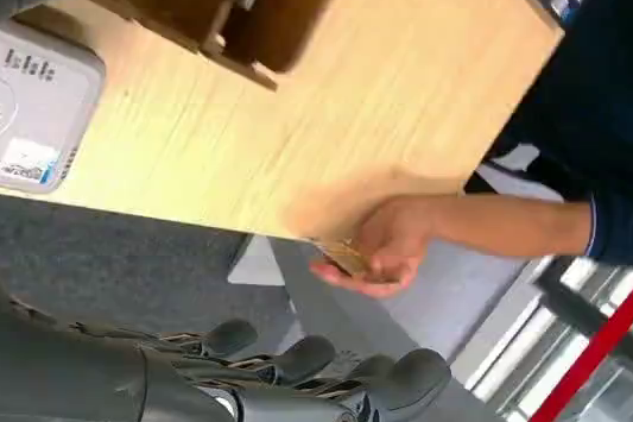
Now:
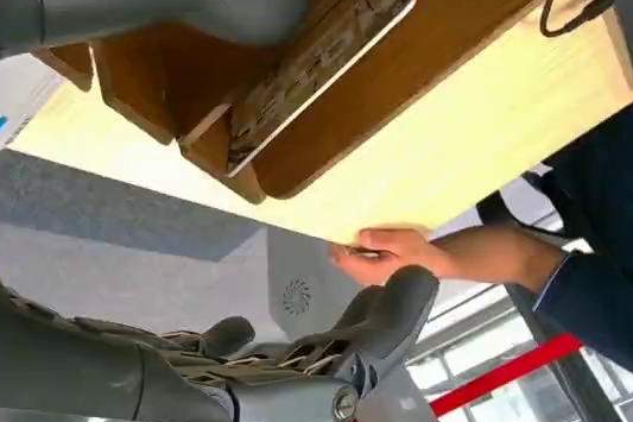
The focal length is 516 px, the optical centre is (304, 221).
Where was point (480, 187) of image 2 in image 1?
[467, 159]
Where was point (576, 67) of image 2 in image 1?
[497, 16]
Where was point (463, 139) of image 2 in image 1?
[432, 109]
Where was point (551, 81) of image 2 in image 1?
[482, 35]
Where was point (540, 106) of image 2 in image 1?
[484, 61]
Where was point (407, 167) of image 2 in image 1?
[394, 149]
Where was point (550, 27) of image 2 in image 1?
out of view
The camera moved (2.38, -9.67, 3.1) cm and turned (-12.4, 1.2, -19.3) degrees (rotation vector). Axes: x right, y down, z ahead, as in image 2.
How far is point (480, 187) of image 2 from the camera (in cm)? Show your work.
Same point in image 1: (467, 159)
Lens distortion: small
With the camera's turn undone = (467, 159) rotated by (12.4, -1.2, 19.3) degrees = (492, 103)
Shift in y = 103 - 187 = -84 px
Pixels from centre = 103 - 221 = -118 px
Depth = (focal length × move down - pixels from centre × move ahead) / shift = (516 × (-9.67) - (-118) × 3.1) / (-84) = (-4989.72 - (-365.8)) / (-84) = -4623.92 / (-84) = 55.0 cm
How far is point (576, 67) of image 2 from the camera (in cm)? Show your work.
Same point in image 1: (497, 16)
Lens distortion: small
With the camera's turn undone = (497, 16) rotated by (12.4, -1.2, 19.3) degrees = (586, -37)
Shift in y = -37 - 67 = -104 px
Pixels from centre = -37 - 221 = -258 px
Depth = (focal length × move down - pixels from centre × move ahead) / shift = (516 × (-9.67) - (-258) × 3.1) / (-104) = (-4989.72 - (-799.8)) / (-104) = -4189.92 / (-104) = 40.3 cm
